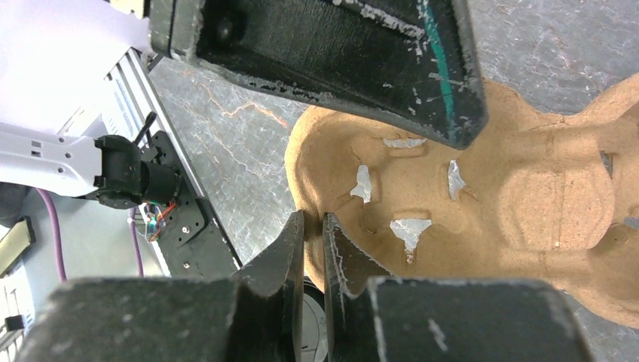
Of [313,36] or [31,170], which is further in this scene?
[31,170]

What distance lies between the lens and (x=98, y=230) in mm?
591

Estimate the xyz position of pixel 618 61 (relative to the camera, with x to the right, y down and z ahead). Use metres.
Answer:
(0.290, -0.116, 0.313)

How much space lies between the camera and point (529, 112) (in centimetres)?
11.3

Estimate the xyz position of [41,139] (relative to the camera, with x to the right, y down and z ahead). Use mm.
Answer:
(-292, -45, 340)

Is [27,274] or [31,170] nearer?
[31,170]

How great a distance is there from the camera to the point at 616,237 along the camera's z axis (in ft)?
0.429

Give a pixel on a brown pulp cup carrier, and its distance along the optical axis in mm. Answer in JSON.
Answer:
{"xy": [527, 188], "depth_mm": 119}

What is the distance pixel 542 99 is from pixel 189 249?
1.627ft

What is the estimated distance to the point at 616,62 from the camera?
31.3 centimetres

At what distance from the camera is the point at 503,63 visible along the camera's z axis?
0.354 meters

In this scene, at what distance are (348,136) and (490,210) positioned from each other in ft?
0.218

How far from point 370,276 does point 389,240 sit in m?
0.091

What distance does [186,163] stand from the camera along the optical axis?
1.737 ft

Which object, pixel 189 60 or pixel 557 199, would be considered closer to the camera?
pixel 189 60

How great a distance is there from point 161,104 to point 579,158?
1.994ft

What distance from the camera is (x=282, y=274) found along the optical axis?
0.258 feet

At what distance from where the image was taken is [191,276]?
0.486 metres
